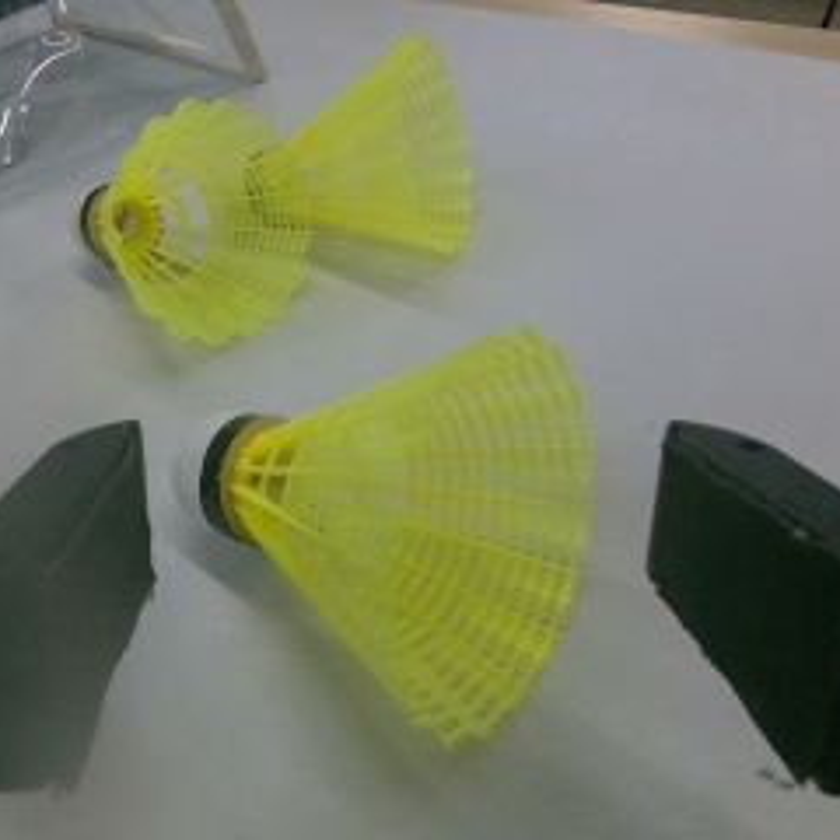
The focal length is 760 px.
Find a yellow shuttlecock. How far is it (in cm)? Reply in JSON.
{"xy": [201, 236], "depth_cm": 24.4}
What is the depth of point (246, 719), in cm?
13.7
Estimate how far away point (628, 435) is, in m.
0.175
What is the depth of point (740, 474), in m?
0.083
